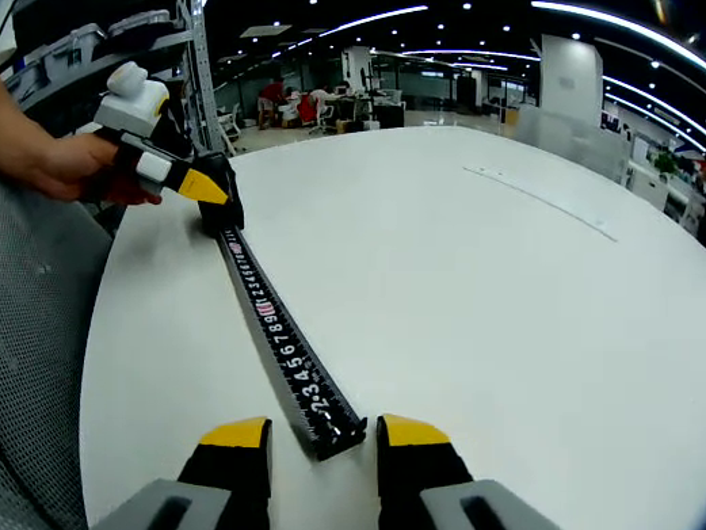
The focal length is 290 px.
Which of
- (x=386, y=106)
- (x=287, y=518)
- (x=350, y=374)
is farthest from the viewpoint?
(x=386, y=106)

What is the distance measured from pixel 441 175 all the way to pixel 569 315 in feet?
1.029

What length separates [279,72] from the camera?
526.2 centimetres

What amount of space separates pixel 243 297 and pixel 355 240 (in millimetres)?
117

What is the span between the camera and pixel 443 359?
15.6 centimetres

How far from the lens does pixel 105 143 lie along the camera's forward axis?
0.180 m

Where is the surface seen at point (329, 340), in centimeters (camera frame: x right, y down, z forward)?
(-1.4, 4.6, 17.1)

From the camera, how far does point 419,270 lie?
226 millimetres

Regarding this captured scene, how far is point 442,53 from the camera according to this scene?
5.037 meters

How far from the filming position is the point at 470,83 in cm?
521.2

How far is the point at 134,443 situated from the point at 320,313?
14.8 centimetres

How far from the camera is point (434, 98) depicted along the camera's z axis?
5.500 m

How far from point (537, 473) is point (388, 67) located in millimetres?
6880

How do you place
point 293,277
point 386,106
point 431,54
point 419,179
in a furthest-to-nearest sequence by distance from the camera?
point 431,54 → point 386,106 → point 419,179 → point 293,277

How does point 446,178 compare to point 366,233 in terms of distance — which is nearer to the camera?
point 366,233

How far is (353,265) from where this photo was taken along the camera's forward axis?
0.236 m

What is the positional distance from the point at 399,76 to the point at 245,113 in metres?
3.494

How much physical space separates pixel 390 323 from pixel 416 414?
6.5 cm

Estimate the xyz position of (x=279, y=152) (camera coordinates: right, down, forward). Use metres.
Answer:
(-0.166, -0.267, 0.622)

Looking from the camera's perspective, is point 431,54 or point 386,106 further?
point 431,54

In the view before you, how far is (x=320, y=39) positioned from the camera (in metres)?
4.977

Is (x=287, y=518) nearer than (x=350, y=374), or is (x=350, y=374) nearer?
(x=287, y=518)

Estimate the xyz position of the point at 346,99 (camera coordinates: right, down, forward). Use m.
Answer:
(-0.059, -3.007, 4.588)
